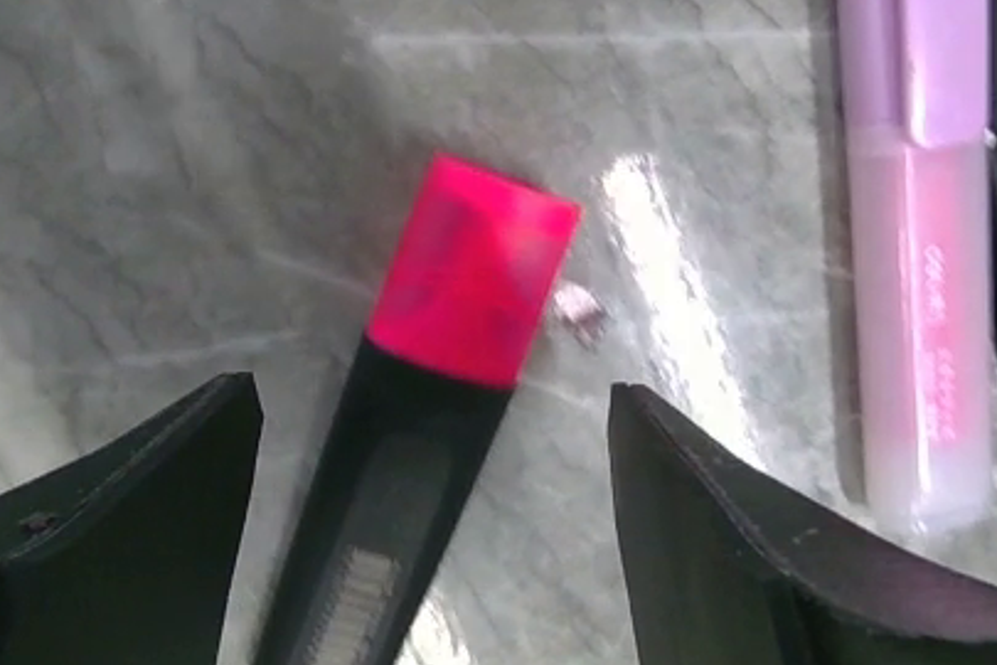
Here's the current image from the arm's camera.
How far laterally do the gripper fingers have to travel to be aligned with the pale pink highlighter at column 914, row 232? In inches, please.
3.2 inches to the right.
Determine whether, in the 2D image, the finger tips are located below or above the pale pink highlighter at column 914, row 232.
Below.
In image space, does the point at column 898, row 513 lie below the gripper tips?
Yes.
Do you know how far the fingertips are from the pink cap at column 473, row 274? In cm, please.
2.1 centimetres.
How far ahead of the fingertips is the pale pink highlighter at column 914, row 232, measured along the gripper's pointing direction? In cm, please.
3.2 centimetres.
